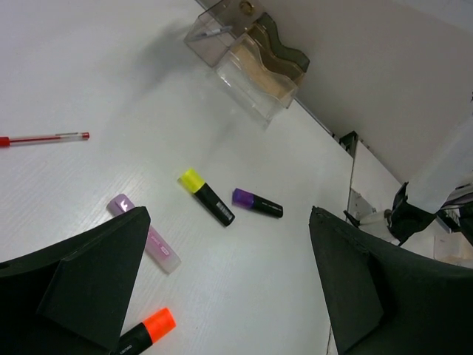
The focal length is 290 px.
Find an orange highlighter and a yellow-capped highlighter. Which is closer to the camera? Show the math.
Orange highlighter: at (148, 332), depth ≈ 31.6 cm
Yellow-capped highlighter: at (191, 180), depth ≈ 43.2 cm
Comparison: 31.6 < 43.2
Closer: orange highlighter
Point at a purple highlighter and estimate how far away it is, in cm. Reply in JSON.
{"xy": [157, 247], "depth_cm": 36.5}
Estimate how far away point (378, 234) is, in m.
0.599
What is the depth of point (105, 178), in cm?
36.9
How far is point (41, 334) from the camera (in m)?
0.072
